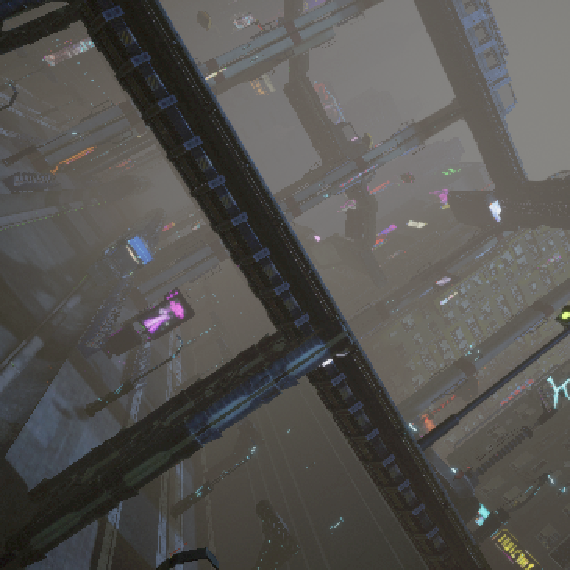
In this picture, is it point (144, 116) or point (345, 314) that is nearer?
point (144, 116)

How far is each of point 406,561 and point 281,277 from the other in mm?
15955

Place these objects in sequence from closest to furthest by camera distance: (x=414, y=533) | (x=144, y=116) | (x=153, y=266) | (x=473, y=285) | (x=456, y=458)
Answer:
(x=144, y=116)
(x=414, y=533)
(x=456, y=458)
(x=153, y=266)
(x=473, y=285)

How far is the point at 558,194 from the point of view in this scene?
46.7m

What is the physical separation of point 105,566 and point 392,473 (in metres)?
11.5

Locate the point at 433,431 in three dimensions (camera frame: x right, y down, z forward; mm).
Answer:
(5860, 5670, 19100)

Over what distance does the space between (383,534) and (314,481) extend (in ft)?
24.9

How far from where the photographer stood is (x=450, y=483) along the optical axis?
26.7m

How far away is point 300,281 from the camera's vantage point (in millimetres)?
16890

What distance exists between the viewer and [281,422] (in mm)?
41763

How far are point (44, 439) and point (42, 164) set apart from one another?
3345 centimetres

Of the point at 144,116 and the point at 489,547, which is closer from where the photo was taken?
the point at 144,116

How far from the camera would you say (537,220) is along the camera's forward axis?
172 feet

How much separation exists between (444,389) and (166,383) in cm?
2379

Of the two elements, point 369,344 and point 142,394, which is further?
point 369,344

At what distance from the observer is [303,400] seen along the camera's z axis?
42331mm

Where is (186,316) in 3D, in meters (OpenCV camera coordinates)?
(-6.46, 2.05, 36.70)

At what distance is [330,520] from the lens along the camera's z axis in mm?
29288

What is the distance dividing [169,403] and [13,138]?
37218 millimetres

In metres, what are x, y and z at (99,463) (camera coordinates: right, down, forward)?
(-6.34, 6.25, 19.67)

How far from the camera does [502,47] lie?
50.5 meters

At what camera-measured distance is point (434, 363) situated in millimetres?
74898

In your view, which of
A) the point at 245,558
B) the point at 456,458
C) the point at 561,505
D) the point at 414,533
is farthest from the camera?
the point at 456,458
